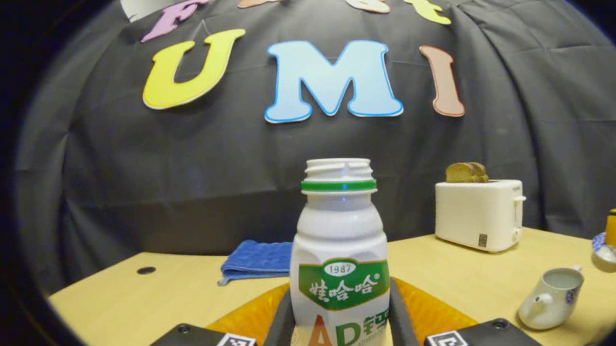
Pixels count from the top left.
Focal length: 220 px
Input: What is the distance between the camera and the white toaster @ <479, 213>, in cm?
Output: ~32.7 centimeters
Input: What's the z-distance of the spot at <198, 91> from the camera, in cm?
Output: ~50.1 centimeters
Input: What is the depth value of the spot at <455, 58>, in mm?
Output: ~538 millimeters
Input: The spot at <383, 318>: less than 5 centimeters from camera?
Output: nope
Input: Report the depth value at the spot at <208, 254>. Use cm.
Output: ~51.3 centimeters
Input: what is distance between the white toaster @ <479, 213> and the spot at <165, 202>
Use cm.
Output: ~73.1 centimeters
